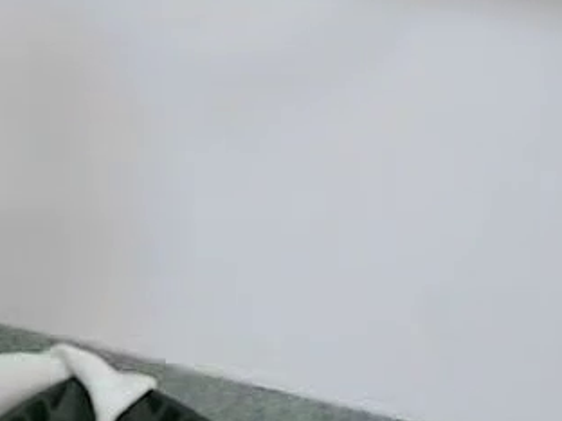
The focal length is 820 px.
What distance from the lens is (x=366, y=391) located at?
15.92 inches

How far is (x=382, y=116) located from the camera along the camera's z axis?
0.32 metres

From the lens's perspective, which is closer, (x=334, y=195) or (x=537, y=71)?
(x=537, y=71)

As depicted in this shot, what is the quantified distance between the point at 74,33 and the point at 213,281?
0.14 metres

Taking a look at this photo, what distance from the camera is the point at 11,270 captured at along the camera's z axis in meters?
0.40

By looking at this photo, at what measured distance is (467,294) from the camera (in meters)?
0.38

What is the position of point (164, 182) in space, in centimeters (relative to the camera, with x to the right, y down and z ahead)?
(-5.1, -1.2, 35.8)

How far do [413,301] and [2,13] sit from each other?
217 millimetres

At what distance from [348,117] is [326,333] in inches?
4.77

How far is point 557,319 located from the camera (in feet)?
1.25

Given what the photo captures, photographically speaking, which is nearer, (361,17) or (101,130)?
(361,17)

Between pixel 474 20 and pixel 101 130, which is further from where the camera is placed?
pixel 101 130

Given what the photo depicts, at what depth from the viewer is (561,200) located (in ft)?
1.11

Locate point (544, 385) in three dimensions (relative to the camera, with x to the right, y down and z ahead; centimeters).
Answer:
(12.3, 8.3, 40.0)

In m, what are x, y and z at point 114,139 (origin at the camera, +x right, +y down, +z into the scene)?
(-0.071, -0.031, 0.348)

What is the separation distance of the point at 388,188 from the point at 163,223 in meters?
0.10

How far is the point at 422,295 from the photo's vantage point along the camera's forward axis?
0.38 m

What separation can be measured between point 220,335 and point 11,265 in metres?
0.11

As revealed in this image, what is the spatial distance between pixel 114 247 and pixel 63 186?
4.0 cm

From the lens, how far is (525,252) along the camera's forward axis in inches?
14.16

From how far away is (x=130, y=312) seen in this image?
40.7 centimetres
